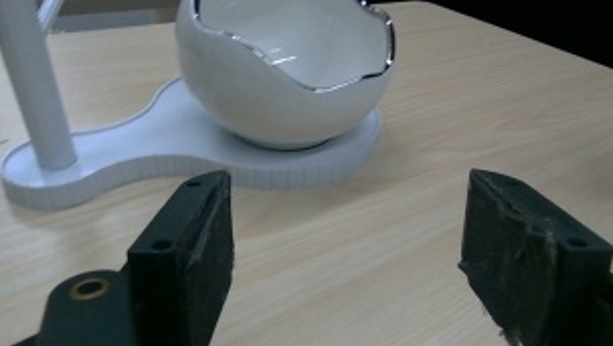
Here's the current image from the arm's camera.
Question: i need the depth for point (x=11, y=189)
Answer: Around 9.3 inches.

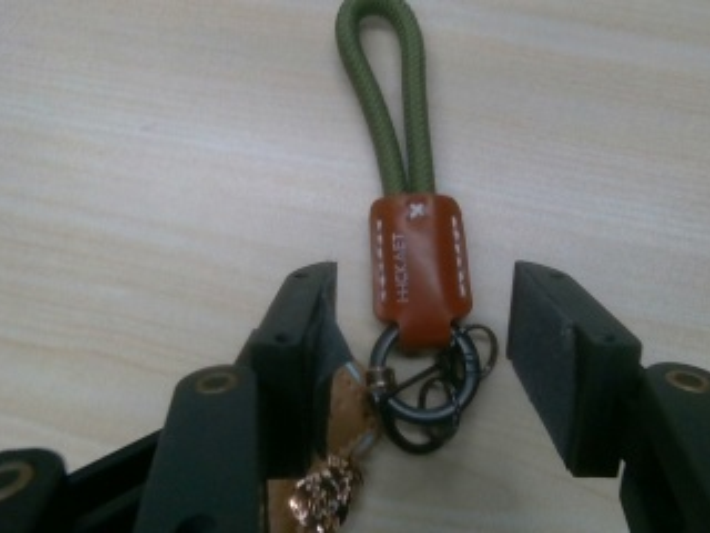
Question: i need the depth for point (x=651, y=203)
Answer: Around 5.2 inches.

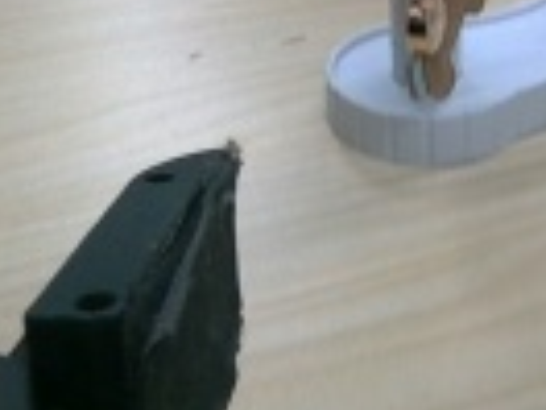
Question: i need the depth for point (x=250, y=76)
Answer: Around 11.3 inches.

